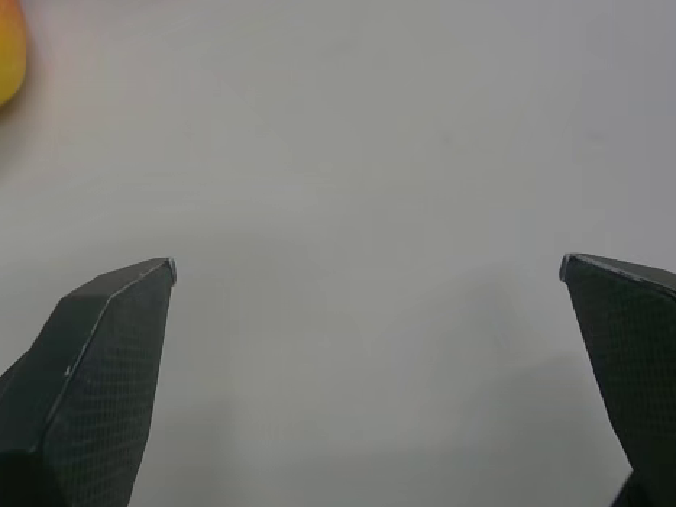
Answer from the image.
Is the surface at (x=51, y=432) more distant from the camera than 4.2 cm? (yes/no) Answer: Yes
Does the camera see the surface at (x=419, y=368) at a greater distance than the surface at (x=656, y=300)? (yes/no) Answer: Yes
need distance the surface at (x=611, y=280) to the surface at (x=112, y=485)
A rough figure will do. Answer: 8 cm
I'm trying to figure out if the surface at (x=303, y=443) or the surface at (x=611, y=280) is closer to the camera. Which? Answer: The surface at (x=611, y=280)
